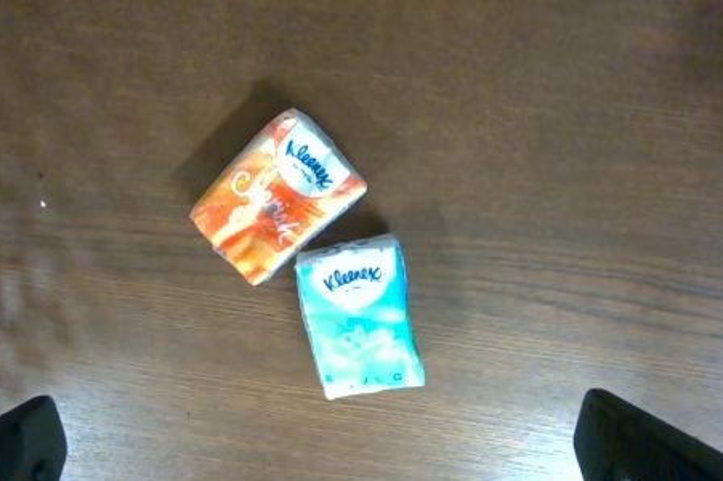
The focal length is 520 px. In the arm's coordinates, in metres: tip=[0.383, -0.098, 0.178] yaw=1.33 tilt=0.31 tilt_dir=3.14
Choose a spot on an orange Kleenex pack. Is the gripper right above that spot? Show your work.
Orange Kleenex pack: at (287, 186)
Where the gripper would land: (347, 257)
Gap right in the picture ≈ -0.030 m
Gap up in the picture ≈ 0.033 m
Picture right, in the arm's axes = (cos(yaw), sin(yaw)) = (cos(1.33), sin(1.33)) = (0.238, 0.971)
Picture up, in the arm's axes = (-sin(yaw), cos(yaw)) = (-0.971, 0.238)
Move = gap right · picture right + gap up · picture up = -0.030 · (0.238, 0.971) + 0.033 · (-0.971, 0.238) = (-0.039, -0.021) m
New position = tip + move = (0.383, -0.098) + (-0.039, -0.021) = (0.344, -0.119) m
Distance to move = √((-0.039)² + (-0.021)²) = 0.044 m
Lined up (within 0.02 m)? 0.044 ≥ 0.02, so no
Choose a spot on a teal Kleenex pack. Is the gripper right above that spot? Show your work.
Teal Kleenex pack: at (351, 276)
Where the gripper would land: (347, 257)
Gap right in the picture ≈ 0.002 m
Gap up in the picture ≈ -0.010 m
Picture right, in the arm's axes = (cos(yaw), sin(yaw)) = (cos(1.33), sin(1.33)) = (0.238, 0.971)
Picture up, in the arm's axes = (-sin(yaw), cos(yaw)) = (-0.971, 0.238)
Move = gap right · picture right + gap up · picture up = 0.002 · (0.238, 0.971) + (-0.010) · (-0.971, 0.238) = (0.010, 0.000) m
New position = tip + move = (0.383, -0.098) + (0.010, 0.000) = (0.393, -0.098) m
Distance to move = √(0.010² + 0.000²) = 0.010 m
Lined up (within 0.02 m)? 0.010 < 0.02, so yes
